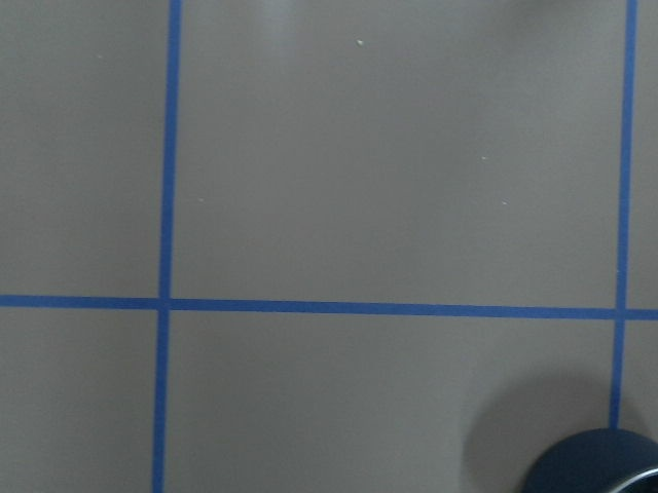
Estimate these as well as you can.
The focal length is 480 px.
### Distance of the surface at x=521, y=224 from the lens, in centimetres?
42.0 cm

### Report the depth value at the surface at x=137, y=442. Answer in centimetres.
40.4 cm

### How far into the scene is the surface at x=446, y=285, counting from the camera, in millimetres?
417 mm

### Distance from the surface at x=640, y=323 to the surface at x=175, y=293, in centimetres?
41.3 cm

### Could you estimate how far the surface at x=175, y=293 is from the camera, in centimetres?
40.3 cm

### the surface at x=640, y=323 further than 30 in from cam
Nope

